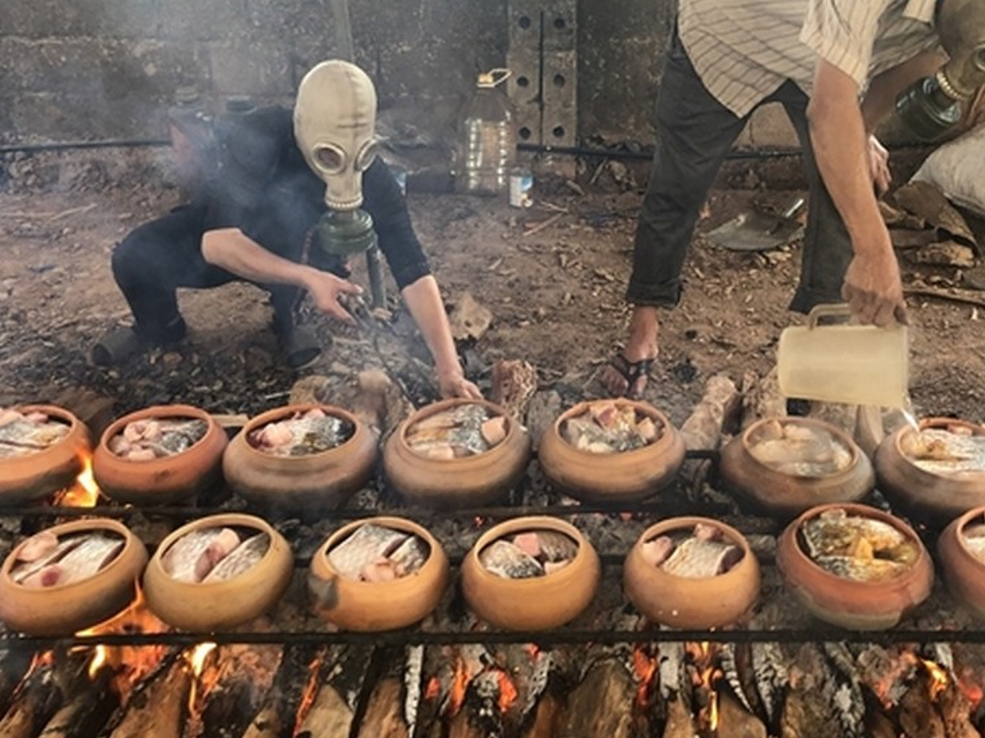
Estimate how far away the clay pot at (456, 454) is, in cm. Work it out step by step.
Opposite edges: (381, 454), (531, 454)
True size ≈ 38.9 cm
Apparent size = 531 - 381 = 150 px
Focal length ≈ 1010 px
Distance from the camera = focal length · true size / apparent size = 1010 · 38.9 / 150 = 261.9 cm
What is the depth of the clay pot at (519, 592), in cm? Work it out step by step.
Opposite edges: (461, 572), (601, 572)
True size ≈ 31.7 cm
Apparent size = 601 - 461 = 140 px
Distance from the camera = focal length · true size / apparent size = 1010 · 31.7 / 140 = 228.7 cm
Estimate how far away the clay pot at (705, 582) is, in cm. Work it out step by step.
Opposite edges: (623, 574), (760, 574)
True size ≈ 31.1 cm
Apparent size = 760 - 623 = 137 px
Distance from the camera = focal length · true size / apparent size = 1010 · 31.1 / 137 = 229.3 cm
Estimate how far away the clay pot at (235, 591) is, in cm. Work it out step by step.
Opposite edges: (144, 573), (293, 573)
True size ≈ 33.4 cm
Apparent size = 293 - 144 = 149 px
Distance from the camera = focal length · true size / apparent size = 1010 · 33.4 / 149 = 226.4 cm
